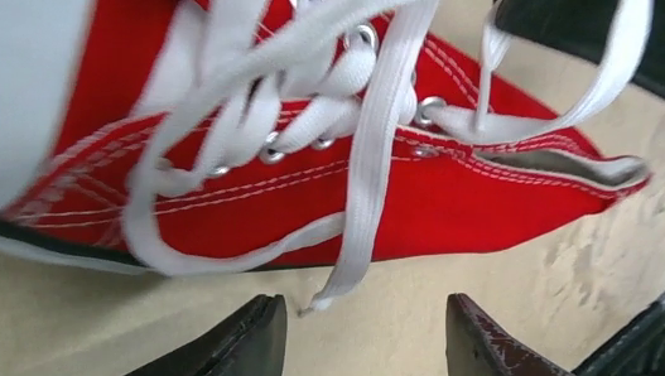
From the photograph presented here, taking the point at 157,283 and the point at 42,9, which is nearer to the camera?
the point at 42,9

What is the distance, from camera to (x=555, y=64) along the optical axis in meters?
0.27

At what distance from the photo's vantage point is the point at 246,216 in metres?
0.14

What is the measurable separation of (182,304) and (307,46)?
0.318 feet

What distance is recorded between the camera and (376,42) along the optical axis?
0.13m

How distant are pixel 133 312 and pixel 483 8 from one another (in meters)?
0.18

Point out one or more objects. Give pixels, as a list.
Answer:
- sneaker (443, 203)

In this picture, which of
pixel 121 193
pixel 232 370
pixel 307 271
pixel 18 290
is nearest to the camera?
pixel 232 370

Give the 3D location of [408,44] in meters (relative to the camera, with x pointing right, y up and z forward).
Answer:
(0.017, 0.032, 0.123)

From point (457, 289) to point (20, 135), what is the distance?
201 millimetres

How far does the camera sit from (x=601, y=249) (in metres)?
0.36

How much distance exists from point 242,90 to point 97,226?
0.134 feet

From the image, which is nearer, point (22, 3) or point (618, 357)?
point (22, 3)

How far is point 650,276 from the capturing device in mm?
435

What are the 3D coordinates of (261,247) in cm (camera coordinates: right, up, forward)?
(-1.8, -1.6, 14.8)

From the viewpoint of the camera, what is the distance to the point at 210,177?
12.8 cm

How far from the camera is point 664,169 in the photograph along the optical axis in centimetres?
40.6

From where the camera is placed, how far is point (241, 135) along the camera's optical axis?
12.3cm
